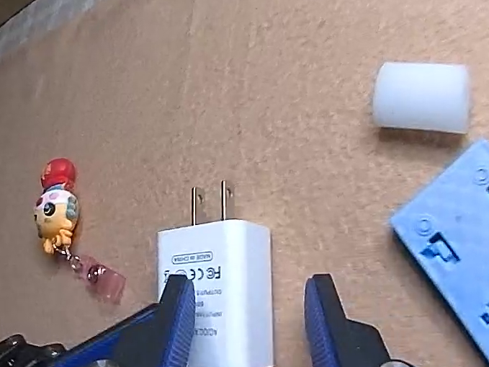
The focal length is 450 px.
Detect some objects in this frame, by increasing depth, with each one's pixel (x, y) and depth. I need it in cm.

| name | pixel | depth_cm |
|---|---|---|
| white plastic cylinder | [426, 96] | 12.1 |
| cartoon figure keychain | [56, 214] | 19.9 |

